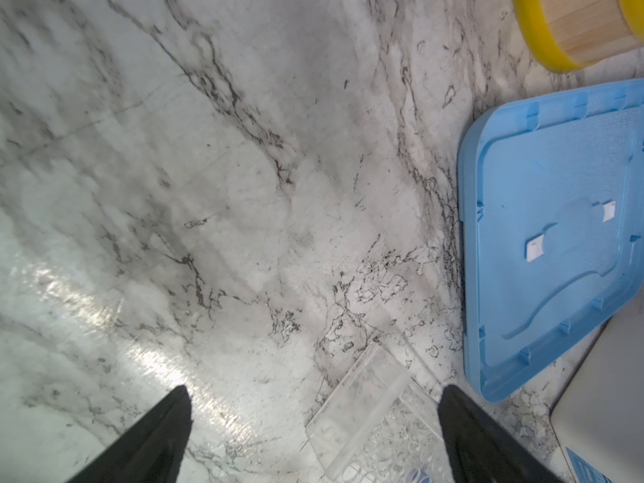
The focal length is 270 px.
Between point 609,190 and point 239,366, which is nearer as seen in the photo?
point 239,366

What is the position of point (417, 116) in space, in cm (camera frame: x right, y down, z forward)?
(6.4, -7.8, 18.5)

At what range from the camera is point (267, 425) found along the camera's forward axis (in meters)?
0.169

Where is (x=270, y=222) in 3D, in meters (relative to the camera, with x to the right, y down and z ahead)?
(-0.029, -0.010, 0.151)

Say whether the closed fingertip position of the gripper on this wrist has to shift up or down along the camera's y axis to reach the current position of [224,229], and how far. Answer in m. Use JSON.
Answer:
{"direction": "up", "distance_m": 0.059}

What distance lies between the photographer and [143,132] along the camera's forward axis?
11.9 cm

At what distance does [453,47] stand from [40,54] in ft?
0.733

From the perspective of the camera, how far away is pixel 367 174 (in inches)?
6.87

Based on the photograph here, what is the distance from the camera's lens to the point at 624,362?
13.27 inches

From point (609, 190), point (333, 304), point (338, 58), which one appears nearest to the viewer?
point (338, 58)

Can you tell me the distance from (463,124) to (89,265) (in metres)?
0.244

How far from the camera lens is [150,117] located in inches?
4.70

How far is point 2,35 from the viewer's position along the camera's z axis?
0.096 metres

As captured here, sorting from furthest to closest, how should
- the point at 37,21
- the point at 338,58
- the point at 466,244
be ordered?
the point at 466,244 → the point at 338,58 → the point at 37,21

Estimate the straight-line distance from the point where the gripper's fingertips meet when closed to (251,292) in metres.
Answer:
0.074

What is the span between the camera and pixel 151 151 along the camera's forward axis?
0.122 m

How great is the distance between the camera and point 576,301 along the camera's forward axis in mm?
317

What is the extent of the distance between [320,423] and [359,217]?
13.6 cm

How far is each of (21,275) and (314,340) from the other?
14.6cm

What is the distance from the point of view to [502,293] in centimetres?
25.0

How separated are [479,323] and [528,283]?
7.1cm

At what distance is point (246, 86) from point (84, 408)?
0.166 meters

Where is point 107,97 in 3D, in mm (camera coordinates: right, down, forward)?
(-90, -57, 112)

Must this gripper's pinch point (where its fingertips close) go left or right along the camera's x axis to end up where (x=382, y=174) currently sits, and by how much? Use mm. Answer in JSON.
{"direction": "right", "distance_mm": 43}

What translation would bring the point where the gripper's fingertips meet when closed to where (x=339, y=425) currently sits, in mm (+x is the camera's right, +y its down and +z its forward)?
(16, 71, 100)

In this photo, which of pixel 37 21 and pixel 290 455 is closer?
pixel 37 21

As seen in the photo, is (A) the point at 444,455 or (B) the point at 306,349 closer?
(B) the point at 306,349
